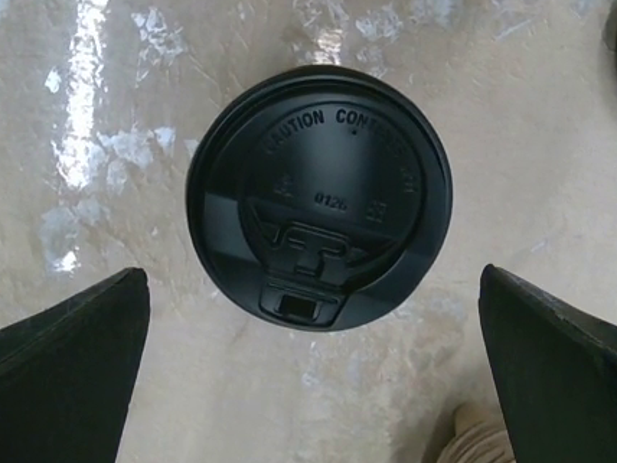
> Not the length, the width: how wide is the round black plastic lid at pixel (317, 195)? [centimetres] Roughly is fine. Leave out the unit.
8
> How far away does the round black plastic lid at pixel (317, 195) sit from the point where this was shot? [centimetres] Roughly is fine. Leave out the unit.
18
